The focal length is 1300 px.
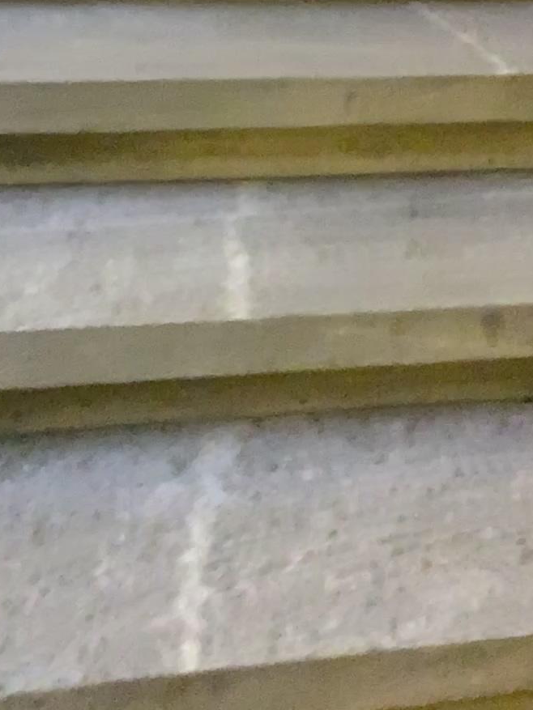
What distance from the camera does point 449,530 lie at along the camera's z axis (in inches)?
51.0

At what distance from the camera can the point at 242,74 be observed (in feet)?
5.07

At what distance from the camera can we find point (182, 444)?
1.38m

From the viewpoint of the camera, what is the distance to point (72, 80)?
4.91ft

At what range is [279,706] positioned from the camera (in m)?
1.17

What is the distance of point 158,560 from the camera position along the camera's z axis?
1212 millimetres

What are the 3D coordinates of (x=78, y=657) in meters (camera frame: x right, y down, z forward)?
(-0.16, 0.25, 1.10)

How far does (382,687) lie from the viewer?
3.89 feet

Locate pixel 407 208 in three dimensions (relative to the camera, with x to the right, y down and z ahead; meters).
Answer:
(0.17, -0.18, 1.61)

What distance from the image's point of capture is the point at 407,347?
55.7 inches

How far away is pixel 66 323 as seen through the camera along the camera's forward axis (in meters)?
1.29
